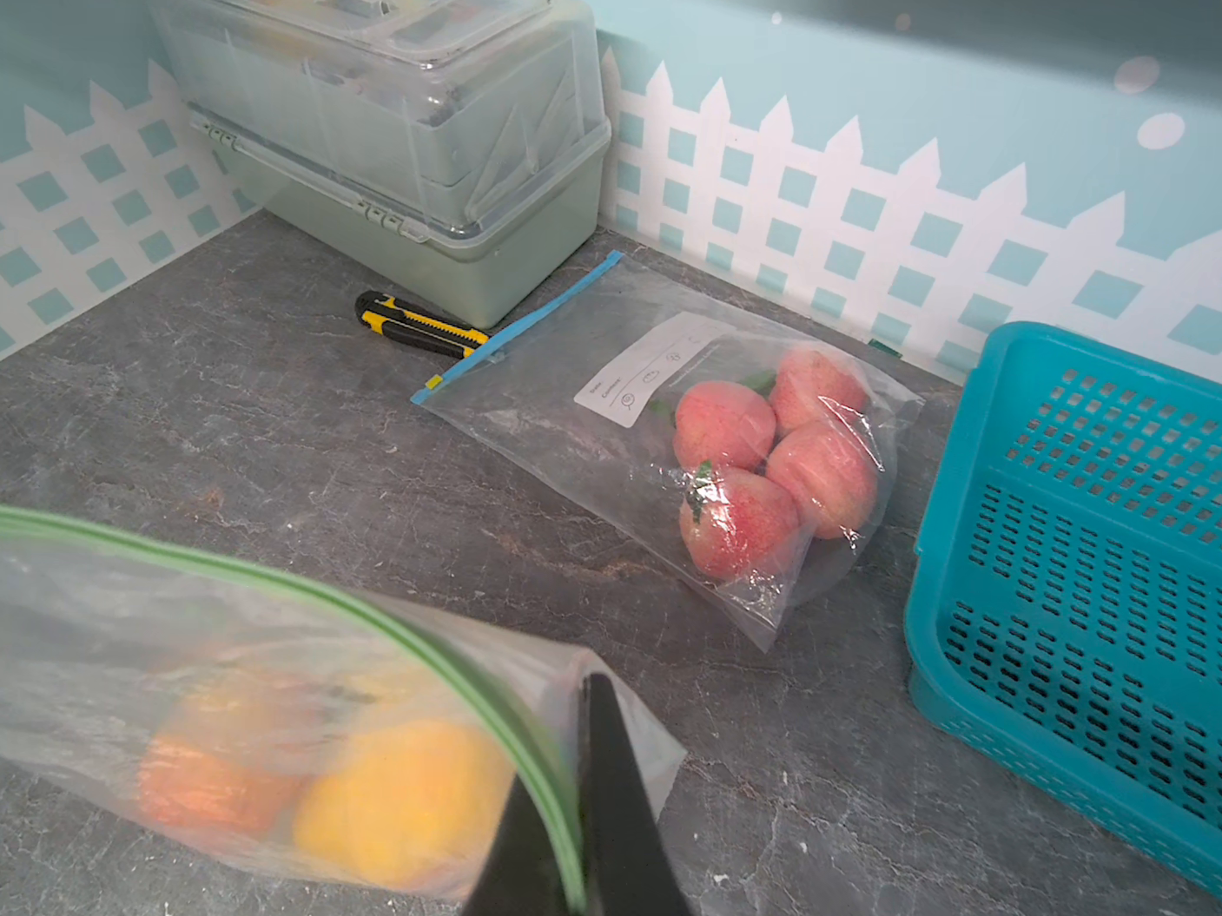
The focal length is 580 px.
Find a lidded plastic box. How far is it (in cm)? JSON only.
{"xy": [386, 121], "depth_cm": 44.0}
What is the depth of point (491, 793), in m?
0.111
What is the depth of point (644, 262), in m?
0.618
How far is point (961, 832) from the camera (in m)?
0.316
